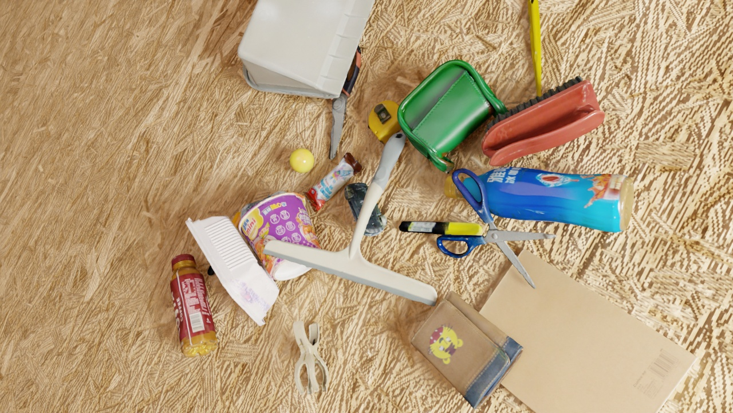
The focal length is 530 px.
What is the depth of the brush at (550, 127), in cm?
64.7
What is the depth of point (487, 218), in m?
0.636
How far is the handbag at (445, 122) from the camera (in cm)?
73.0
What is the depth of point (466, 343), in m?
0.613
